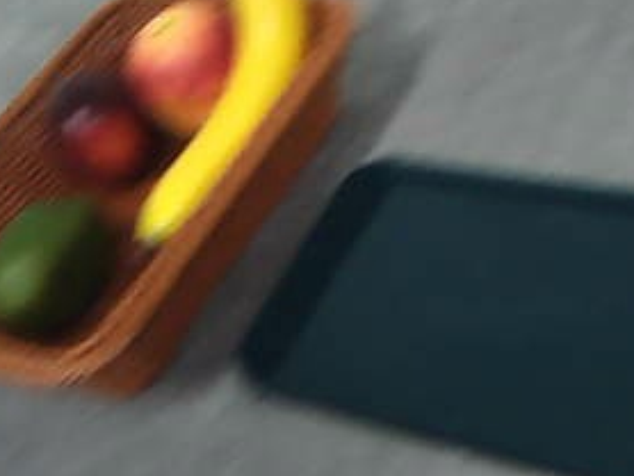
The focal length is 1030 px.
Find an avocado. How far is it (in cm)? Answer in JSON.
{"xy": [46, 267], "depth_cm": 51.8}
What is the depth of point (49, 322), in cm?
53.3
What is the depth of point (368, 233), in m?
0.552
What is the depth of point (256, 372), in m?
0.509
